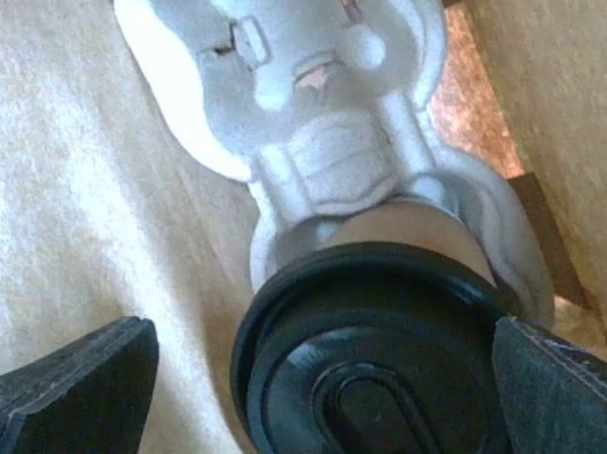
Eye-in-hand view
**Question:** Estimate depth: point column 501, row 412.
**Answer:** 145 mm from the camera.

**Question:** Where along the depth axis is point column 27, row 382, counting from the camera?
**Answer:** It's roughly 99 mm from the lens.

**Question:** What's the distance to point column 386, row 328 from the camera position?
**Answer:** I'd estimate 143 mm.

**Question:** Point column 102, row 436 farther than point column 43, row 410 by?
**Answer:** About 25 mm.

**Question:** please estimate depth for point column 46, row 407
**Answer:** Maybe 94 mm.

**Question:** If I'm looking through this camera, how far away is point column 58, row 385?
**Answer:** About 100 mm from the camera.

